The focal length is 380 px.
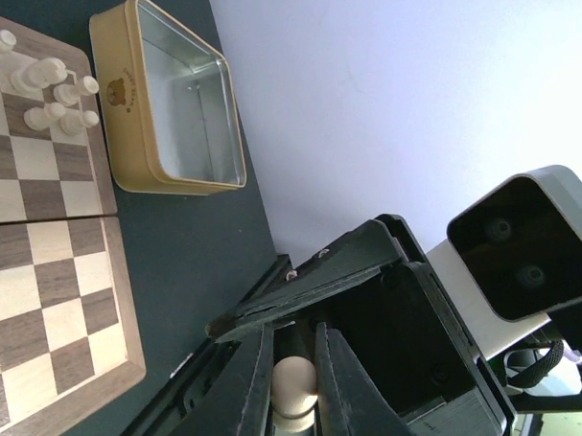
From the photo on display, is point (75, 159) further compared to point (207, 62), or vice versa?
point (207, 62)

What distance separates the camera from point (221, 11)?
0.68 metres

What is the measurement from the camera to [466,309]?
16.8 cm

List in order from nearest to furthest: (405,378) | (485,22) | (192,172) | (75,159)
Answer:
(405,378), (75,159), (192,172), (485,22)

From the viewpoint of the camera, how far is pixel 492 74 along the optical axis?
0.58 m

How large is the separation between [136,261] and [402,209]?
1.542ft

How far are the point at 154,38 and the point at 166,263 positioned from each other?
0.26 meters

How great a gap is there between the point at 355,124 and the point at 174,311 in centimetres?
44.1

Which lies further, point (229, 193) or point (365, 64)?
point (365, 64)

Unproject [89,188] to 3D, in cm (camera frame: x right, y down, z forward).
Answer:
(-16.3, -2.4, 30.3)

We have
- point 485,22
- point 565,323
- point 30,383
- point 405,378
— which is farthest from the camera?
point 485,22

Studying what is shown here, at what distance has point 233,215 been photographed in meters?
0.58

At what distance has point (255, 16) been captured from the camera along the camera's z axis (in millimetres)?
669

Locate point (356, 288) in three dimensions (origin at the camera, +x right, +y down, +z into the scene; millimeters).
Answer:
(29, 31, 165)

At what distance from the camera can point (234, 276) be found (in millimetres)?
552

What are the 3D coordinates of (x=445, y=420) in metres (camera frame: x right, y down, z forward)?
(0.051, 0.067, 0.124)

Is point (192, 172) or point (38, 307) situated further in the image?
point (192, 172)

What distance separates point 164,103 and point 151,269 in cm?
20.8

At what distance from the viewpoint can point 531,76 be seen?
56.4cm

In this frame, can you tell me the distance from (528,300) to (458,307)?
0.139 ft

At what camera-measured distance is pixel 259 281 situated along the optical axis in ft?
2.05

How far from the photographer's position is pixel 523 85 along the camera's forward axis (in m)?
0.57

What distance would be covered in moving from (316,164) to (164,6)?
35.0cm
